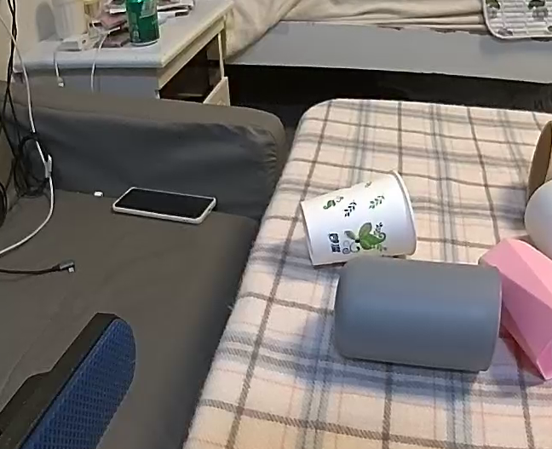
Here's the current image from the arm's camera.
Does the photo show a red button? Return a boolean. False
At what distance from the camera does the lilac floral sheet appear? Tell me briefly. I can't see the lilac floral sheet here.
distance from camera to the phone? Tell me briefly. Estimated at 83cm.
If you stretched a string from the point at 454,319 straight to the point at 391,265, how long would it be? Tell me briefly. roughly 5cm
